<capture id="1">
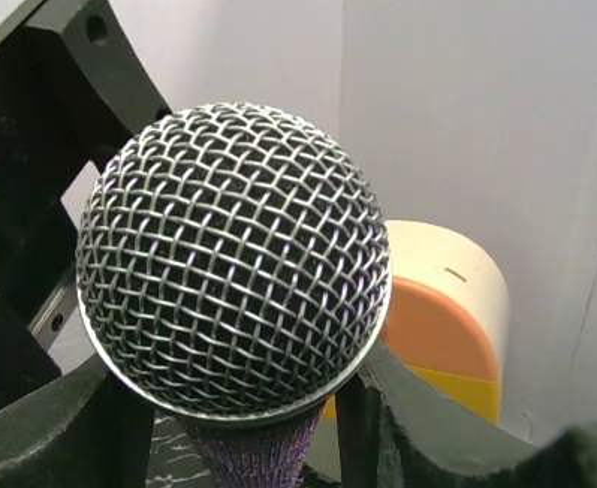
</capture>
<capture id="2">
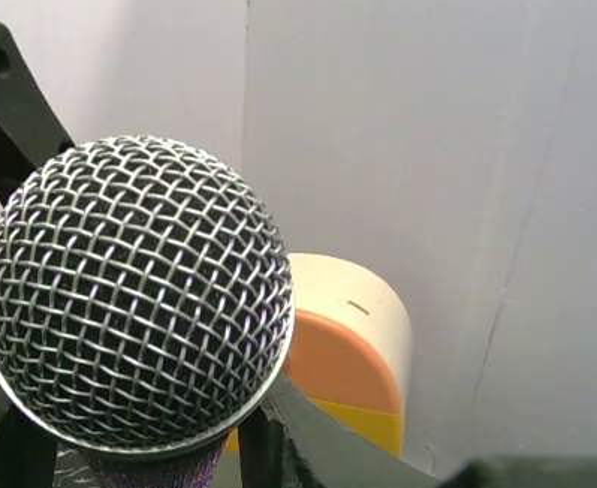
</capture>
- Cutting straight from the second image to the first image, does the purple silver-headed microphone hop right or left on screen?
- Right
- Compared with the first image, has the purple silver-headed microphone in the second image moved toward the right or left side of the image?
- Left
